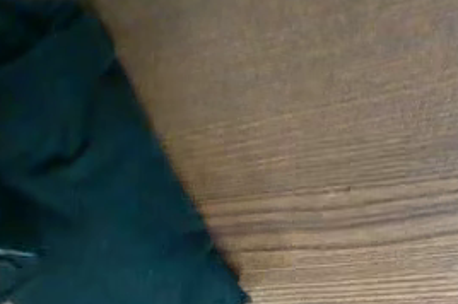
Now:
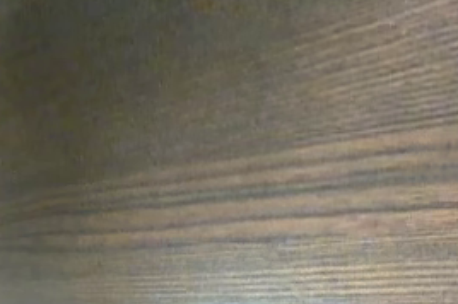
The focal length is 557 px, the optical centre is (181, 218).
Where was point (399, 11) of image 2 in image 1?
[262, 118]
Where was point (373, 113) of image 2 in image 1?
[249, 184]
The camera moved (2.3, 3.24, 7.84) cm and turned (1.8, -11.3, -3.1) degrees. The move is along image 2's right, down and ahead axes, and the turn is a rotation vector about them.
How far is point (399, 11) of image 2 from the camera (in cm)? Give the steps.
In image 1: (262, 118)
Lens distortion: small
Corrected for the turn = (262, 118) rotated by (-1.8, 11.3, 3.1) degrees = (383, 139)
Parallax in y = 139 - 11 = 128 px
Pixels from centre = 139 - 218 = -79 px
Depth = (focal length * move down - pixels from centre * move ahead) / parallax = (557 * 3.24 - (-79) * 7.84) / 128 = (1804.68 - (-619.36)) / 128 = 2424.04 / 128 = 18.9 cm
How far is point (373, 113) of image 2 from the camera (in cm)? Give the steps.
In image 1: (249, 184)
Lens distortion: small
Corrected for the turn = (249, 184) rotated by (-1.8, 11.3, 3.1) degrees = (366, 207)
Parallax in y = 207 - 113 = 94 px
Pixels from centre = 207 - 218 = -11 px
Depth = (focal length * move down - pixels from centre * move ahead) / parallax = (557 * 3.24 - (-11) * 7.84) / 94 = (1804.68 - (-86.24)) / 94 = 1890.92 / 94 = 20.1 cm
